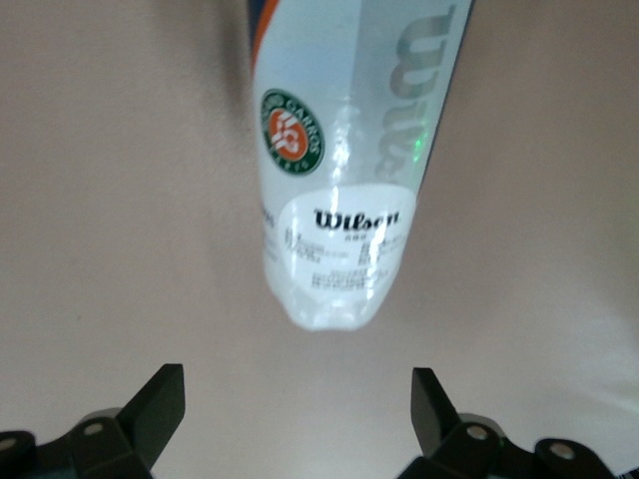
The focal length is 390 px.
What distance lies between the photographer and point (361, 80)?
0.111m

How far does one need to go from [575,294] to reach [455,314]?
9.7 cm

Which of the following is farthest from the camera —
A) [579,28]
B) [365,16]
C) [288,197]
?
[579,28]

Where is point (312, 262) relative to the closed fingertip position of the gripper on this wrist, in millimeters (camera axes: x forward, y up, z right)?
(3, 54, 6)

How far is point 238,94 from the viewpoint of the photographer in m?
0.184

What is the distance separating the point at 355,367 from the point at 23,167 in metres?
0.311

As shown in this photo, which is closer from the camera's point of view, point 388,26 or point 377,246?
point 388,26

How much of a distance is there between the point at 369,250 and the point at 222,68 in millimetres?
107

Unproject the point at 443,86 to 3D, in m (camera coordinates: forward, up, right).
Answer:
(0.122, 0.050, 0.038)

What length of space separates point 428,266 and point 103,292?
0.786 feet

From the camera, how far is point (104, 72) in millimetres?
174

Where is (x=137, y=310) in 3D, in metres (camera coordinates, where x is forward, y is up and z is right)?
(0.301, -0.053, -0.145)

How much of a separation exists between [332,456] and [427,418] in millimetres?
532

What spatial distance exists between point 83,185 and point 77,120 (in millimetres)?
41

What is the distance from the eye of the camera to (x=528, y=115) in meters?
0.199

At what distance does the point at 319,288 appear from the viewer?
0.584 ft

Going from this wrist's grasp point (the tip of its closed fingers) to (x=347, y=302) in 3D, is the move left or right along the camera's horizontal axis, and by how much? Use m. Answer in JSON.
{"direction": "right", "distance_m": 0.022}

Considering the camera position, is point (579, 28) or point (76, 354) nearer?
point (579, 28)

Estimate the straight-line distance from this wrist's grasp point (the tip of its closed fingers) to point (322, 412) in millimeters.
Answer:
330

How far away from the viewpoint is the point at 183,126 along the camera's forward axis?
0.195m

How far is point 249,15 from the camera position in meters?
0.119

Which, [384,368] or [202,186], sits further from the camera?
[384,368]

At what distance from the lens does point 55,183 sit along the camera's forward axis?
215mm

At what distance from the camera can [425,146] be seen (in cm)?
13.7

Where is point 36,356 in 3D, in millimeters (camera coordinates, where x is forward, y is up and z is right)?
(342, -101, -255)

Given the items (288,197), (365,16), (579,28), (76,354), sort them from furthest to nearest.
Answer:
1. (76,354)
2. (579,28)
3. (288,197)
4. (365,16)

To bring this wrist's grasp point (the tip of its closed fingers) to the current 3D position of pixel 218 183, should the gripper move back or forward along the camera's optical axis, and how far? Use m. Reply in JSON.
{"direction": "forward", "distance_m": 0.056}
